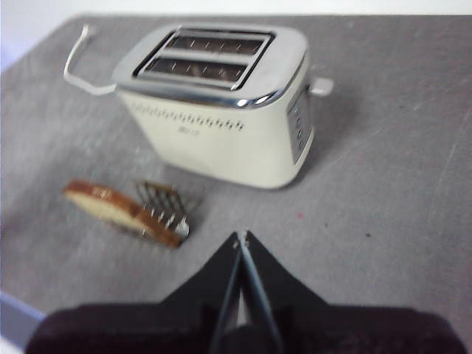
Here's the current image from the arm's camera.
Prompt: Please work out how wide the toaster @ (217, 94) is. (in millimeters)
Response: approx. 276 millimeters

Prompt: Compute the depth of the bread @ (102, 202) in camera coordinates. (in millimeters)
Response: approx. 372 millimeters

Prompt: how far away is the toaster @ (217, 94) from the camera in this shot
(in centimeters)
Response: approx. 37.1 centimeters

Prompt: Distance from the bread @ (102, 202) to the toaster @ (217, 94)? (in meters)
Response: approx. 0.176 meters

